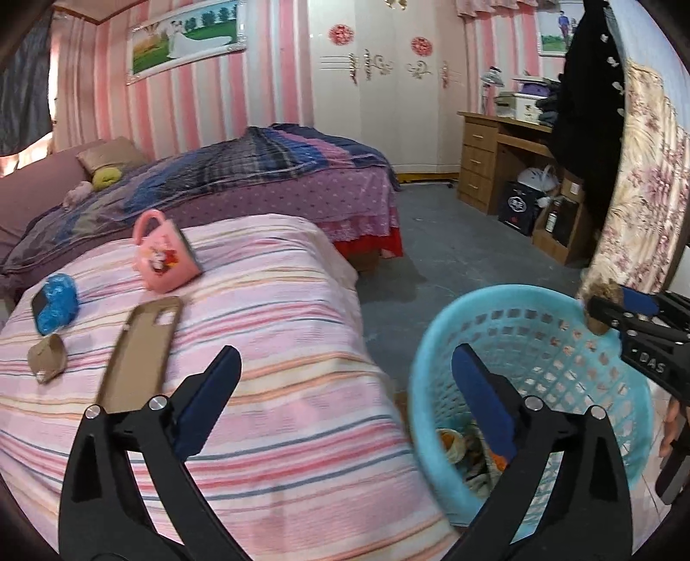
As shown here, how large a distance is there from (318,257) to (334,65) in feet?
6.919

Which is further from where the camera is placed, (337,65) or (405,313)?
(337,65)

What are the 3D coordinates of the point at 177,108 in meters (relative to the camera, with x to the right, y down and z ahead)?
(-1.674, -1.662, 1.886)

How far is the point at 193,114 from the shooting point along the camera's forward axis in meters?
1.991

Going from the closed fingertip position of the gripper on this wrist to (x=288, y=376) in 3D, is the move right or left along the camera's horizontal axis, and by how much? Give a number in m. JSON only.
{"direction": "left", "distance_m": 0.040}

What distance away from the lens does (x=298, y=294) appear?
25.7 centimetres

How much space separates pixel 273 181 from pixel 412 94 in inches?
76.42

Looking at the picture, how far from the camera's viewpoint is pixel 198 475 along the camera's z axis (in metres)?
0.111

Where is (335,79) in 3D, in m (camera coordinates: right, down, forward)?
(-0.076, -1.571, 1.731)

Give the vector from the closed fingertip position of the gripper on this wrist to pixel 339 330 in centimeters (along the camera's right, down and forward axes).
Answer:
(-0.5, 1.4, 9.7)

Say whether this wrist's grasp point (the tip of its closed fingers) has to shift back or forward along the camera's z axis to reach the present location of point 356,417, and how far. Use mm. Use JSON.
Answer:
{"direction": "forward", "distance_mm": 23}

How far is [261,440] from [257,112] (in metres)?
2.807

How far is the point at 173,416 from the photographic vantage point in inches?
2.36

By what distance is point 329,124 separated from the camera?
6.339 feet

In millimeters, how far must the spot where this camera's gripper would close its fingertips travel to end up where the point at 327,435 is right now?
65

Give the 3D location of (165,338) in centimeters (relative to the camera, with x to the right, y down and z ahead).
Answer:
(-17.0, 6.1, 20.6)

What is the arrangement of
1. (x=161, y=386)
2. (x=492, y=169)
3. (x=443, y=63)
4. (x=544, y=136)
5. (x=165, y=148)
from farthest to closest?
1. (x=165, y=148)
2. (x=443, y=63)
3. (x=492, y=169)
4. (x=544, y=136)
5. (x=161, y=386)

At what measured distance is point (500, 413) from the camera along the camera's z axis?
6.5 centimetres

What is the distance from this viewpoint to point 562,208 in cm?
110.8

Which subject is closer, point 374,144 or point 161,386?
point 161,386

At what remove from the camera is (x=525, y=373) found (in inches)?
10.60

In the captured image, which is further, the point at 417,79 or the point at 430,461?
the point at 417,79

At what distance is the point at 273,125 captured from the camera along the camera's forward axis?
7.550 ft

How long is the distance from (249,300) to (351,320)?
107 millimetres

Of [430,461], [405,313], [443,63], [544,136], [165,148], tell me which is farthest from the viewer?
[165,148]

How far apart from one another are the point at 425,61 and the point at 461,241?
1800 mm

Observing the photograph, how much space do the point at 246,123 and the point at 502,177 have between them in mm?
2347
